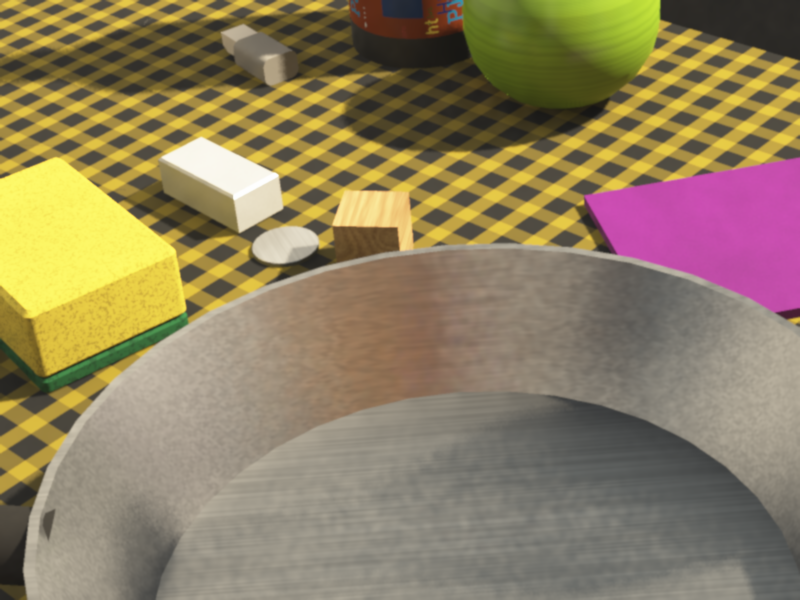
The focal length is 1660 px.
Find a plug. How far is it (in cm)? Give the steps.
Location: (260, 54)
Opposite edges: (247, 71), (268, 37)
Apparent size = sqrt((268 - 247)**2 + (71 - 37)**2) = 40 px
Real size ~ 1.9 cm
Depth = focal length * real size / apparent size = 1660 * 1.9 / 40 = 78.8 cm
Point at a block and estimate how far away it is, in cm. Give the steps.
Location: (221, 184)
Opposite edges: (163, 156), (276, 212)
Apparent size = sqrt((276 - 163)**2 + (212 - 156)**2) = 126 px
Real size ~ 5.3 cm
Depth = focal length * real size / apparent size = 1660 * 5.3 / 126 = 69.8 cm
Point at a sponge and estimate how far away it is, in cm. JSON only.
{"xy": [79, 278], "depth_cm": 57.1}
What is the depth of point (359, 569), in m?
0.488
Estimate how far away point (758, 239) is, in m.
0.612
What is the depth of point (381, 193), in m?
0.621
